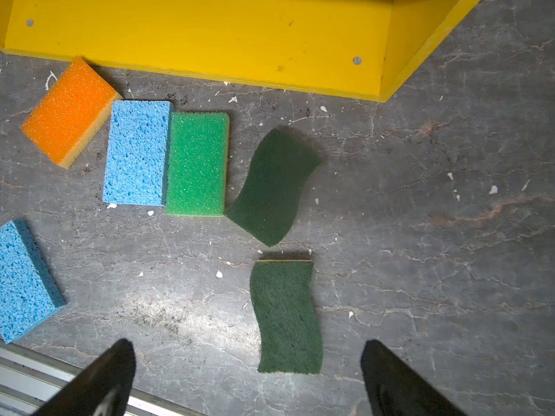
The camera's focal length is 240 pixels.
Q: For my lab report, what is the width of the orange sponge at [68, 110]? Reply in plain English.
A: The orange sponge at [68, 110] is roughly 7.6 cm across.
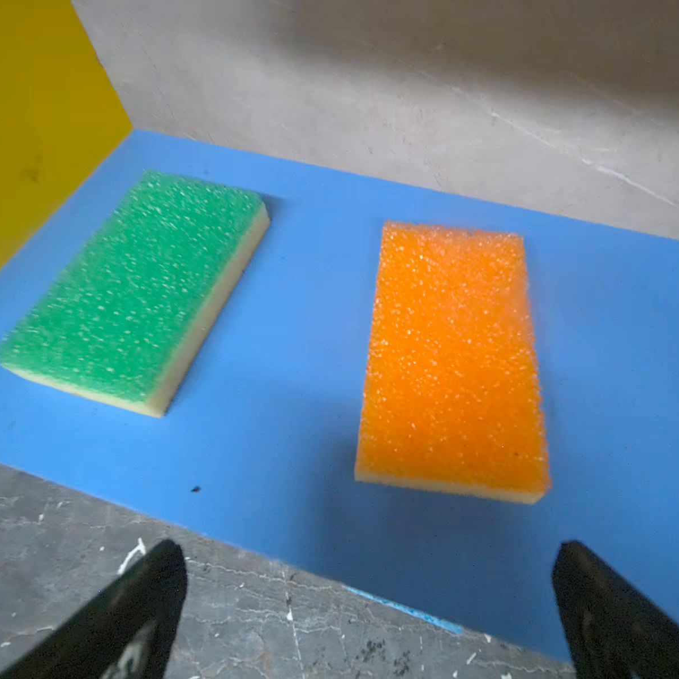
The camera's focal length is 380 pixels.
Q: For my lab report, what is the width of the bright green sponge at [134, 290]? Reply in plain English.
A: The bright green sponge at [134, 290] is roughly 7.2 cm across.
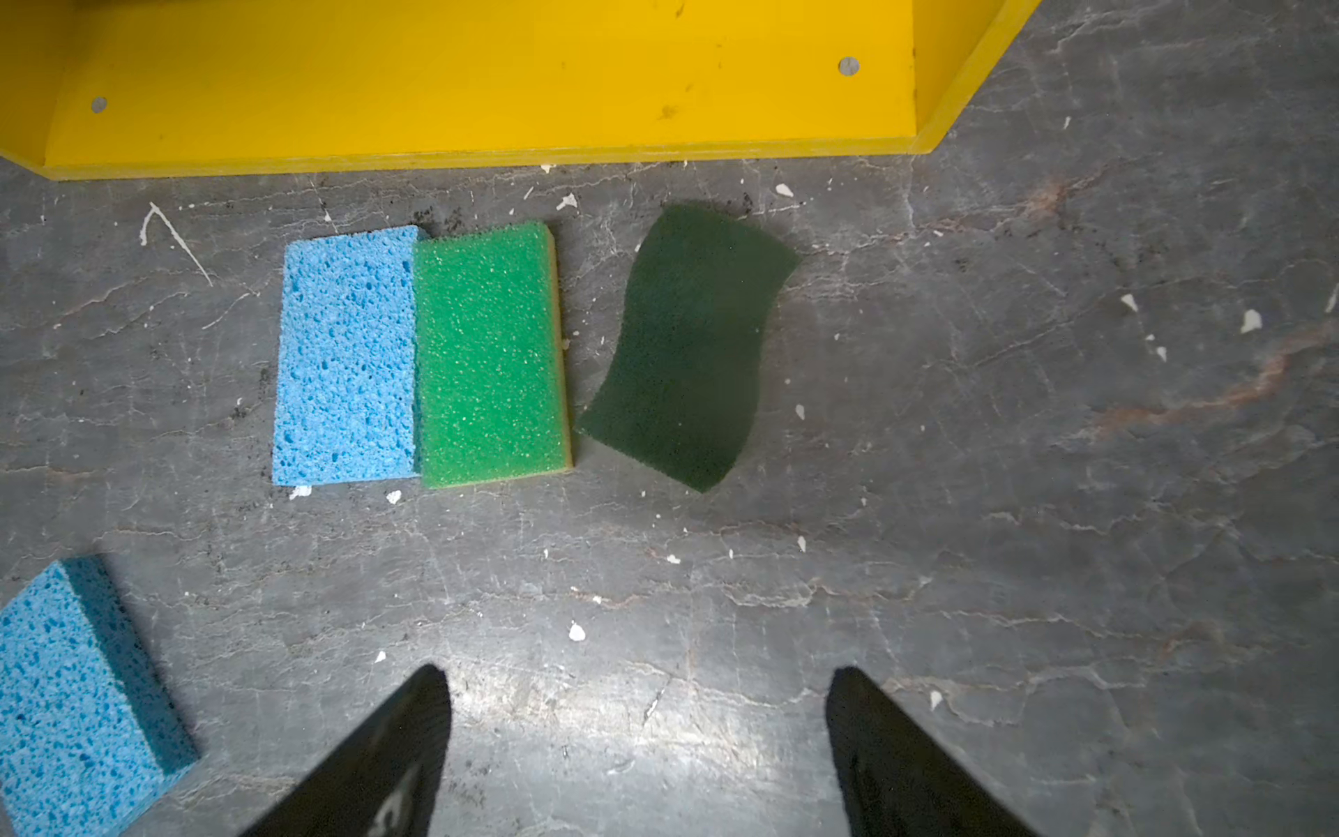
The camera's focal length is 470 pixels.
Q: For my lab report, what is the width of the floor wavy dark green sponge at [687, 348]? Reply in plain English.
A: The floor wavy dark green sponge at [687, 348] is roughly 6.4 cm across.
